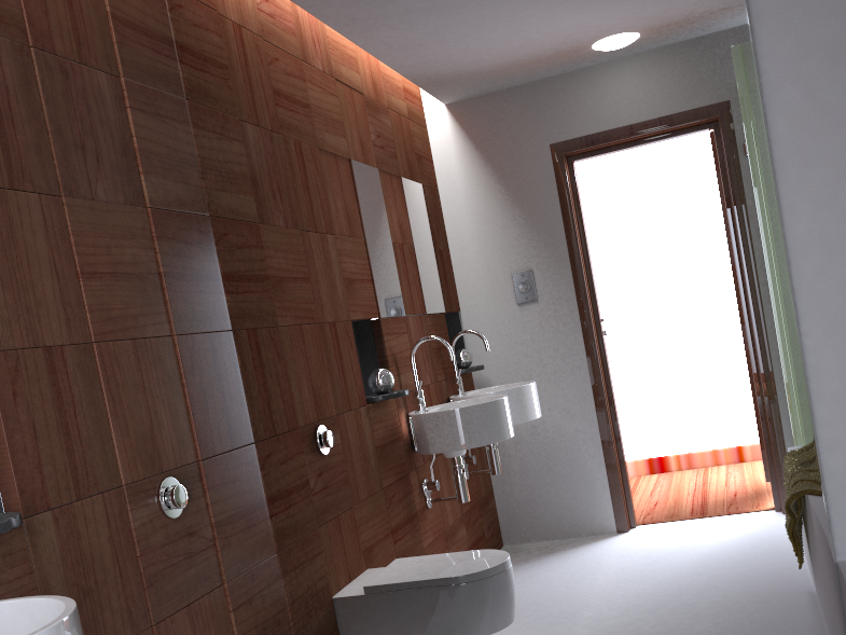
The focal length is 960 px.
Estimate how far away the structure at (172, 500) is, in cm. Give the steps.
Endpoints: (173, 476), (173, 518)
Physical size ≈ 9.9 cm
Size in the image = 518 - 476 = 42 px
Depth = focal length * physical size / size in the image = 960 * 9.9 / 42 = 226.3 cm
